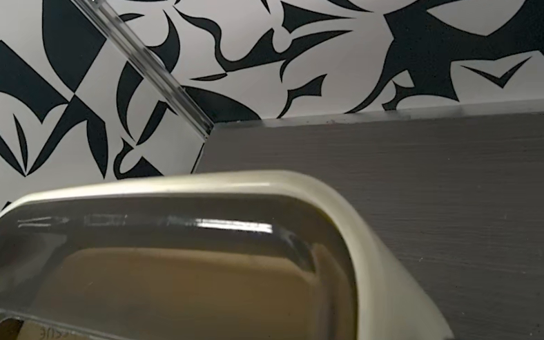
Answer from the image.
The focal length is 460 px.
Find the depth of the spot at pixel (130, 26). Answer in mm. 844 millimeters
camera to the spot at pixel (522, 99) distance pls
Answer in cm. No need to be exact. 71 centimeters
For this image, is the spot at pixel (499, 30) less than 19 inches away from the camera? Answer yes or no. No
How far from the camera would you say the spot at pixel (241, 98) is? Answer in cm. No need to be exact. 94 centimeters
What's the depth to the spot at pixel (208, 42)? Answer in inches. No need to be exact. 32 inches
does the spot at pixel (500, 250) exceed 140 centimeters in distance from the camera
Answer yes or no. No
